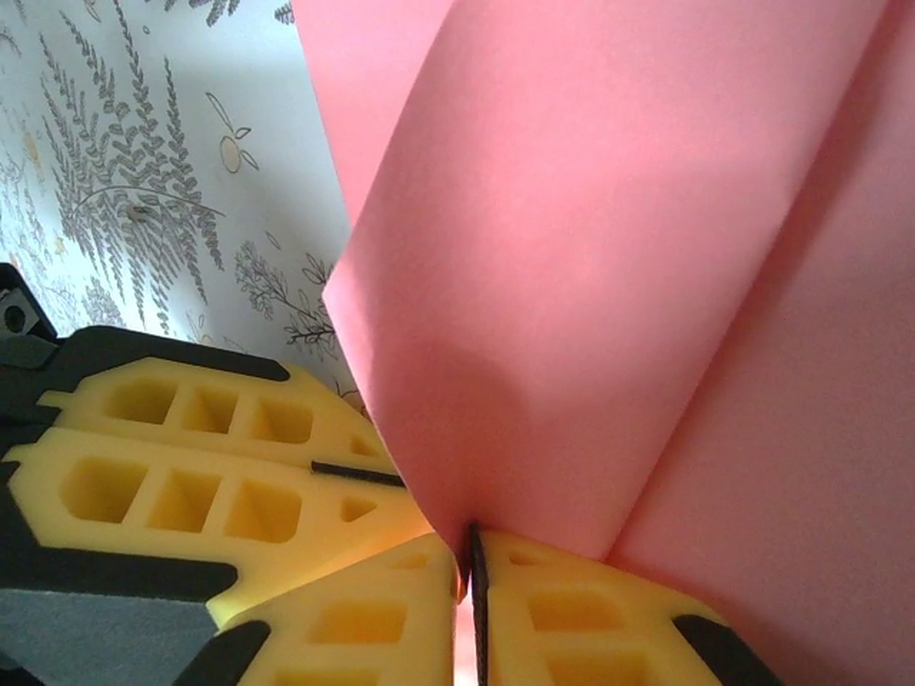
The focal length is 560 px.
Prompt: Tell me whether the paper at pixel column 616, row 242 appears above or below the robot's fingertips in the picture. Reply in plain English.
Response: The paper at pixel column 616, row 242 appears above the robot's fingertips in the picture.

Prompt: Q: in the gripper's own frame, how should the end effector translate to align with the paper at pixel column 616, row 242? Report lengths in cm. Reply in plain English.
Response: Move 1.6 cm to the right and 5.6 cm up to align with the paper at pixel column 616, row 242.

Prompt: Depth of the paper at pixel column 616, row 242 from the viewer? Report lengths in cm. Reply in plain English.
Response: Depth: 6.1 cm.

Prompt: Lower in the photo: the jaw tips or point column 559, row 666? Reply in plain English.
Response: Point column 559, row 666 is lower in the photo.

